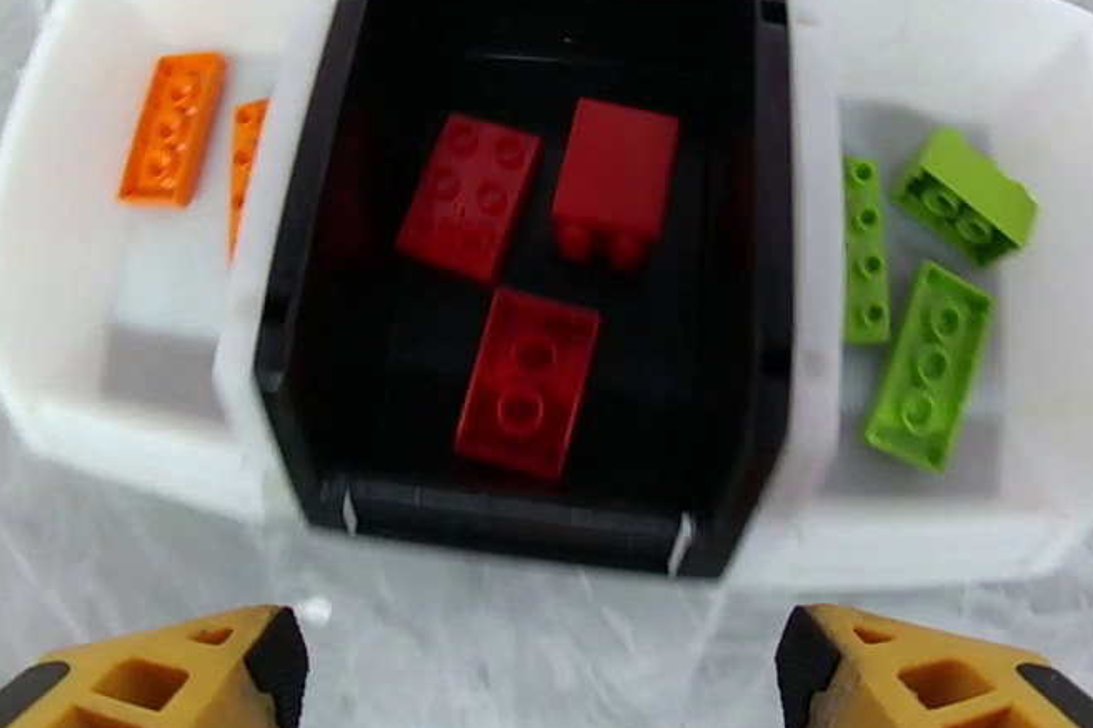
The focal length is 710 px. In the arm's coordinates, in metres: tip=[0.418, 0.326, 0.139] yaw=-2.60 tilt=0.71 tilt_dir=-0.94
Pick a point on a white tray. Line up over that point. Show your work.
White tray: pixel (1087, 290)
Spot straight below the gripper: (571, 561)
Error right in the picture ≈ 0.164 m
Error up in the picture ≈ 0.066 m
Picture right, in the arm's axes = (cos(yaw), sin(yaw)) = (cos(-2.60), sin(-2.60)) = (-0.857, -0.516)
Picture up, in the arm's axes = (-sin(yaw), cos(yaw)) = (0.516, -0.857)
Move = error right · picture right + error up · picture up = 0.164 · (-0.857, -0.516) + 0.066 · (0.516, -0.857) = (-0.106, -0.141) m
Target = tip + move = (0.418, 0.326) + (-0.106, -0.141) = (0.312, 0.185) m
Distance to move = √((-0.106)² + (-0.141)²) = 0.176 m
Lined up already (within 0.02 m)? 0.176 ≥ 0.02, so no
